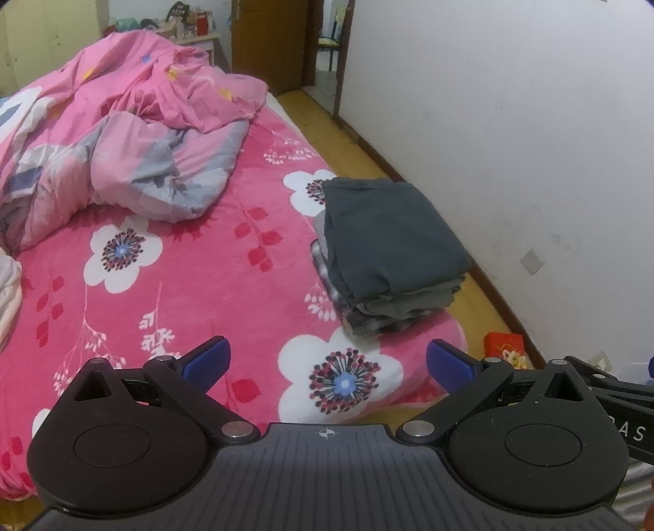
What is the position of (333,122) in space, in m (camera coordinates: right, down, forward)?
(0.030, -1.181, 2.278)

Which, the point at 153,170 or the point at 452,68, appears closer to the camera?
the point at 153,170

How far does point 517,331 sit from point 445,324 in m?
0.849

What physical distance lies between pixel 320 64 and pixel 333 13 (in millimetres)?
750

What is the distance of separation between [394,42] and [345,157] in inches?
33.56

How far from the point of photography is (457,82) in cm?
111.6

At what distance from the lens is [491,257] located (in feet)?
4.208

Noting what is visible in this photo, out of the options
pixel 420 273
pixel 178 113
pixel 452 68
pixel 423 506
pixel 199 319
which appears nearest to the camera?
pixel 423 506

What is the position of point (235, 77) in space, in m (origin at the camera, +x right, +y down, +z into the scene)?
(-0.427, -0.862, 1.138)

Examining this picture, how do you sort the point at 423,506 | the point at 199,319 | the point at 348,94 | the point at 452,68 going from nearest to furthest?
the point at 423,506 < the point at 199,319 < the point at 452,68 < the point at 348,94

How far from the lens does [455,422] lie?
6.2 cm

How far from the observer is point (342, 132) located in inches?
85.72

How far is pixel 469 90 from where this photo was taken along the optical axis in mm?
1076

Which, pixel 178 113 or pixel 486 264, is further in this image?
pixel 486 264

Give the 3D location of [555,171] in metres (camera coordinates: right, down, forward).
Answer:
(0.825, -0.353, 0.848)

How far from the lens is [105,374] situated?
0.071m

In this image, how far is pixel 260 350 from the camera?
0.560 meters

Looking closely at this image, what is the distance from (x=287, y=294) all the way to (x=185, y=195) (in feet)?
1.226

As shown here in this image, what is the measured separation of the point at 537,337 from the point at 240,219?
50.41 inches

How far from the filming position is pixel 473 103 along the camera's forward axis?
3.574 ft

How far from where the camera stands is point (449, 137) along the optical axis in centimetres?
129.6

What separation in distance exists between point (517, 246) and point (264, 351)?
1114 mm

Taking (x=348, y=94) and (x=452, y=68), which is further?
(x=348, y=94)
